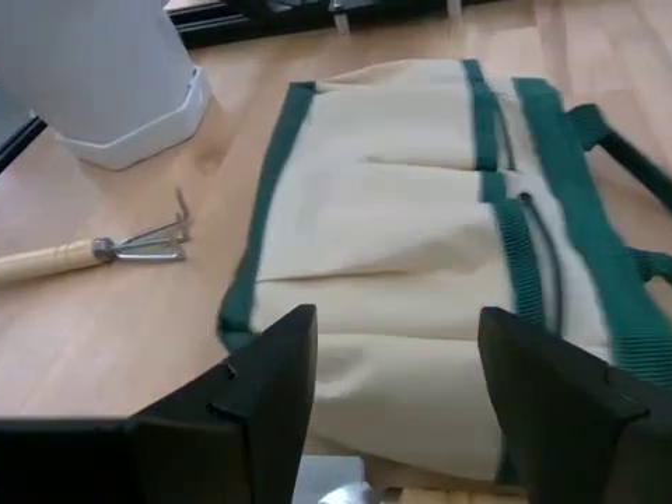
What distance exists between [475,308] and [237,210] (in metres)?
0.20

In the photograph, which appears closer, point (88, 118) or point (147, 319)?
point (147, 319)

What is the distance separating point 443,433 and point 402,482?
0.04m

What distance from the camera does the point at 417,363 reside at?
0.14 meters

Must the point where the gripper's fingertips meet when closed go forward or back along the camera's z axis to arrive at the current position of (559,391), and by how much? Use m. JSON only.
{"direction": "back", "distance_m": 0.039}

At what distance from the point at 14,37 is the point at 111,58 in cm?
5.3

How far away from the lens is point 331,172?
0.20m

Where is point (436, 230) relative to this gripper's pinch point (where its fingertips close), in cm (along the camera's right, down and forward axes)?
(1.8, -2.6, 4.6)

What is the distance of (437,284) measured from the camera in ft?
0.48

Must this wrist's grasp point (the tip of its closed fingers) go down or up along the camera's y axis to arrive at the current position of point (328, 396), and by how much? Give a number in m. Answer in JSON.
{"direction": "down", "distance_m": 0.027}

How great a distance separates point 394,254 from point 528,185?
78 mm

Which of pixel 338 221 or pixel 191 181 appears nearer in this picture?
pixel 338 221

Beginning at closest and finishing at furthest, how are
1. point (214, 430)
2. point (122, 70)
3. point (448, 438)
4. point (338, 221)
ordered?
point (214, 430) → point (448, 438) → point (338, 221) → point (122, 70)

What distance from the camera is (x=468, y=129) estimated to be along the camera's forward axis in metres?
0.20

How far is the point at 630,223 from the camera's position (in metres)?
0.22

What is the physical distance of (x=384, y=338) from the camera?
0.462 feet

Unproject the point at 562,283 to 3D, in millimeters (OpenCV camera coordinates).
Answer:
(75, 10, 147)

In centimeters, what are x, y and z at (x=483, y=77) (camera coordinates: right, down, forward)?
(7.8, -9.2, 23.3)

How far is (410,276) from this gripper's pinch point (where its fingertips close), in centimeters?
4.5

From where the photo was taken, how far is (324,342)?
0.471 feet

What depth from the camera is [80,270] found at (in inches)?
11.84

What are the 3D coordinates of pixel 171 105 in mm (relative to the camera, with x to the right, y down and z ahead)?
(-128, -115, 362)

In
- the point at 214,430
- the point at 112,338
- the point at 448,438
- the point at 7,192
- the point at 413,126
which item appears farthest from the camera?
the point at 7,192

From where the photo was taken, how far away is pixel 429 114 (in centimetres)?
21.2

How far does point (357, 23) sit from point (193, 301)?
1.051 feet

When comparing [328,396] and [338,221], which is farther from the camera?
[338,221]

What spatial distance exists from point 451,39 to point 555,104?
184 millimetres
